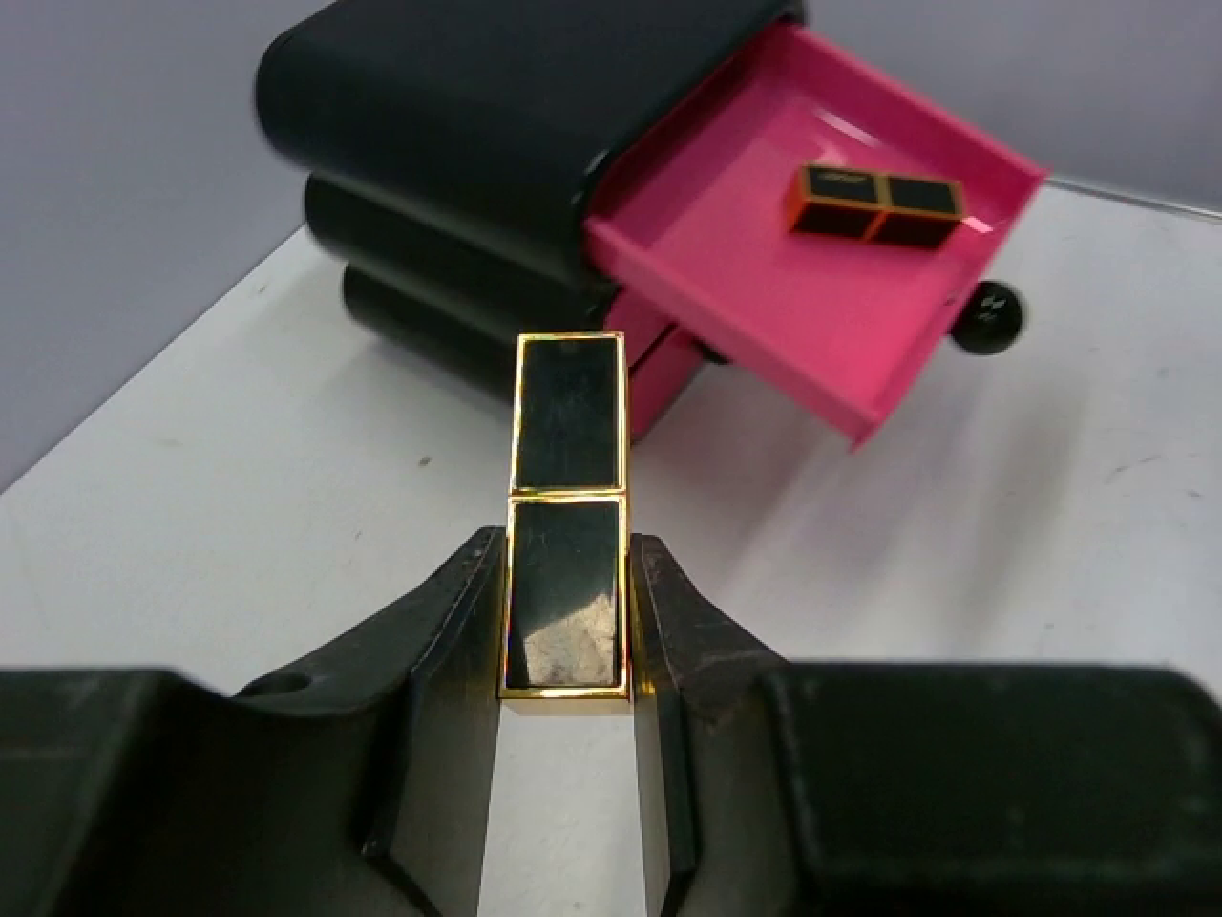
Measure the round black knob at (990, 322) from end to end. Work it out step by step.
Real size ≈ 2.9 cm
Edge pixels: (972, 352), (1011, 289)
Size in pixels = sqrt((1011 - 972)^2 + (352 - 289)^2) = 74 px
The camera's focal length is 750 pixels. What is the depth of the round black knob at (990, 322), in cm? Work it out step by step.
Distance from the camera = focal length * real size / size in pixels = 750 * 2.9 / 74 = 29.4 cm
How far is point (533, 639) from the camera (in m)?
0.132
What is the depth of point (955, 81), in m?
0.558
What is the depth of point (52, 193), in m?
0.413
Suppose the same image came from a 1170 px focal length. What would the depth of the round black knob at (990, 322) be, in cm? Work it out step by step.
Distance from the camera = focal length * real size / size in pixels = 1170 * 2.9 / 74 = 45.9 cm
